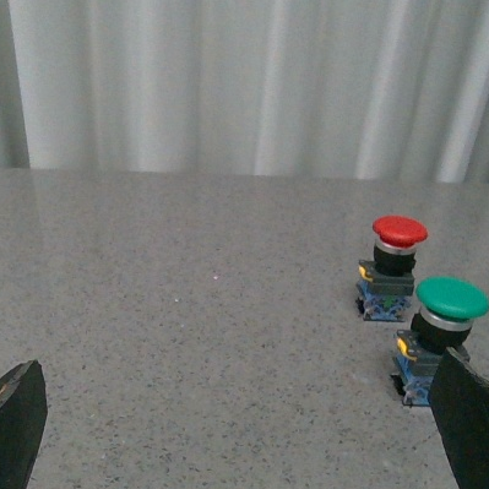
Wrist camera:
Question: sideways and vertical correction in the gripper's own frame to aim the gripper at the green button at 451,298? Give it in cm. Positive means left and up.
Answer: [-13.8, -8.2]

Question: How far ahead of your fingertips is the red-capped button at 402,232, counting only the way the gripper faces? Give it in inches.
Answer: 9.2

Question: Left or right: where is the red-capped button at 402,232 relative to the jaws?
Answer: right

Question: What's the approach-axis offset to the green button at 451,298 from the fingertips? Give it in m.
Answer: 0.147

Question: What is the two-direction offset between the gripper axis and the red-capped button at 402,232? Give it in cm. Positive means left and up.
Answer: [-14.4, -8.4]

